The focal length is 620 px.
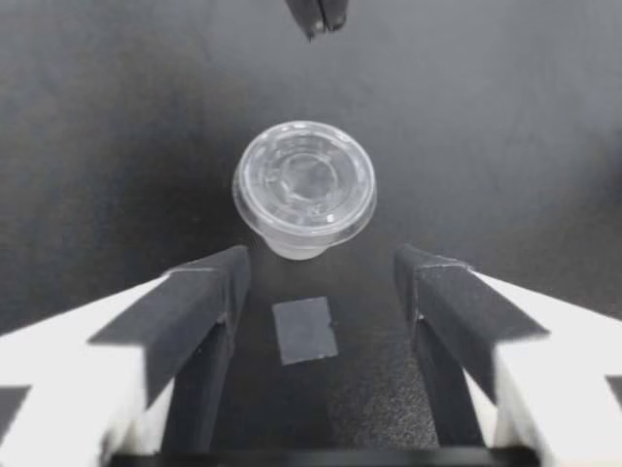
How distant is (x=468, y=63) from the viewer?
26.9cm

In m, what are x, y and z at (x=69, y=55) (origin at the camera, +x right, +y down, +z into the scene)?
(-0.103, -0.069, 0.245)

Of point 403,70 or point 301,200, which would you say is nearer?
point 301,200

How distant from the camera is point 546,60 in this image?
0.28 metres

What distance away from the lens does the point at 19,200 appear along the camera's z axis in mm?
214

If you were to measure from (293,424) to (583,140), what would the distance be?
166mm

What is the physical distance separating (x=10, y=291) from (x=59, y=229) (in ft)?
0.08

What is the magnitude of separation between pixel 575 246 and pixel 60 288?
18.3cm

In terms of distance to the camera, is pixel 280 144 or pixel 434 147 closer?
pixel 280 144

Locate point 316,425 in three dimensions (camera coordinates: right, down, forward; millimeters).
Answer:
(-4, 61, 192)

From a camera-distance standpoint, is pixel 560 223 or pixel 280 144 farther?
pixel 560 223

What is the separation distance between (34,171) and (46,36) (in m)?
0.06

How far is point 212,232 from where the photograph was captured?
8.56 inches

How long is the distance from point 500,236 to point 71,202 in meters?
0.15

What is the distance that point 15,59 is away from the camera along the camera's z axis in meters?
0.24

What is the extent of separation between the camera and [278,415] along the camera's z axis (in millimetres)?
192

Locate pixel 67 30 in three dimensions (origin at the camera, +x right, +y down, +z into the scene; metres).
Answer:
(-0.106, -0.081, 0.251)

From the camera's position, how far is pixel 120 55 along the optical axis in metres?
0.25

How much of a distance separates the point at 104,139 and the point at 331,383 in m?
0.12

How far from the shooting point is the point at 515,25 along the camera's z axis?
0.28 meters

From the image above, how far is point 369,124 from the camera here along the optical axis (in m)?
0.25
